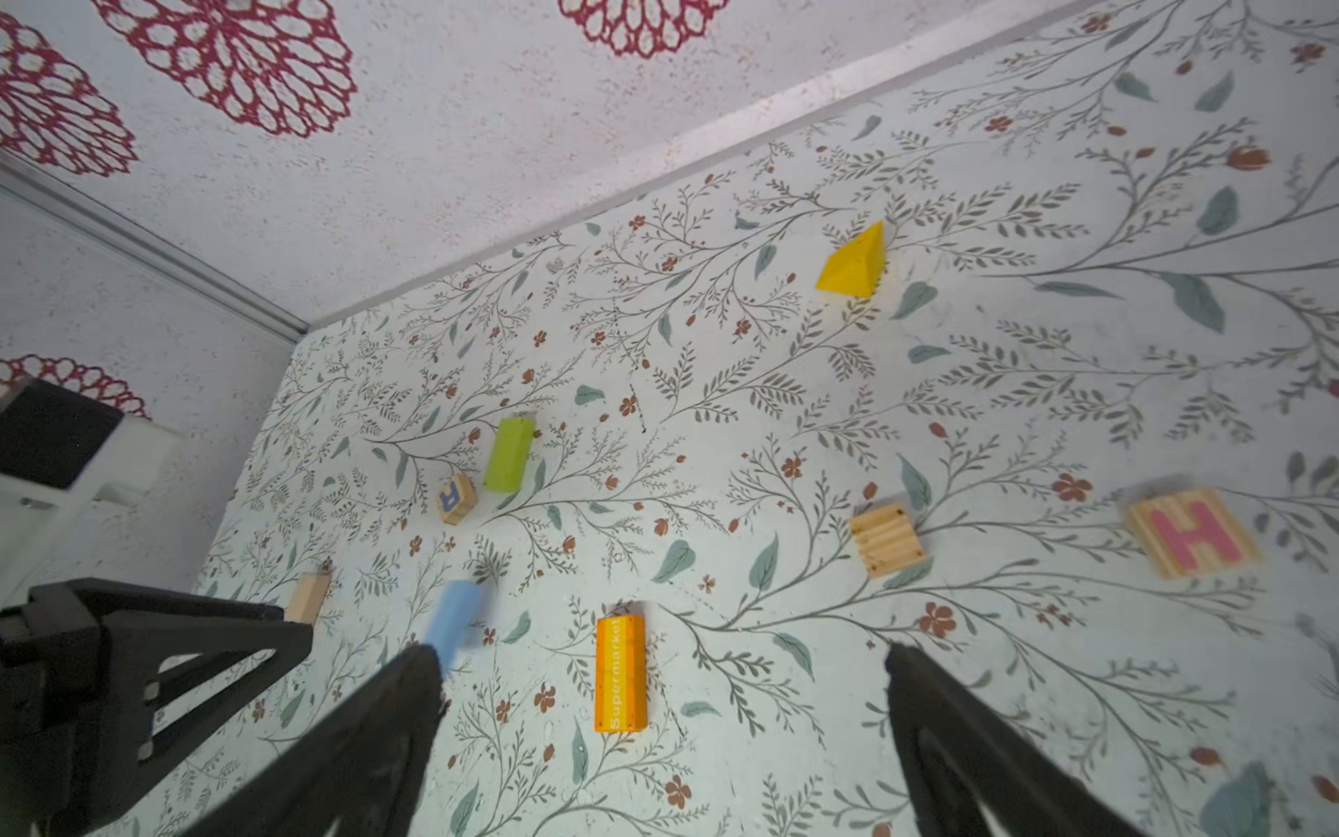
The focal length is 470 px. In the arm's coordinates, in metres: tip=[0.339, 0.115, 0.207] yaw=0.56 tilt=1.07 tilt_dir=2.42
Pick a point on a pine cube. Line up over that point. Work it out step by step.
Pine cube: at (887, 542)
Spot straight below the gripper: (831, 687)
Offset right in the image ≈ 0.042 m
Offset up in the image ≈ 0.062 m
Image right, in the arm's axes = (cos(yaw), sin(yaw)) = (cos(0.56), sin(0.56)) = (0.847, 0.531)
Image up, in the arm's axes = (-sin(yaw), cos(yaw)) = (-0.531, 0.847)
Move = offset right · image right + offset up · image up = 0.042 · (0.847, 0.531) + 0.062 · (-0.531, 0.847) = (0.003, 0.075) m
New position = tip + move = (0.339, 0.115) + (0.003, 0.075) = (0.342, 0.190) m
Length of the move = √(0.003² + 0.075²) = 0.075 m
Already lined up (within 0.02 m)? 0.075 ≥ 0.02, so no
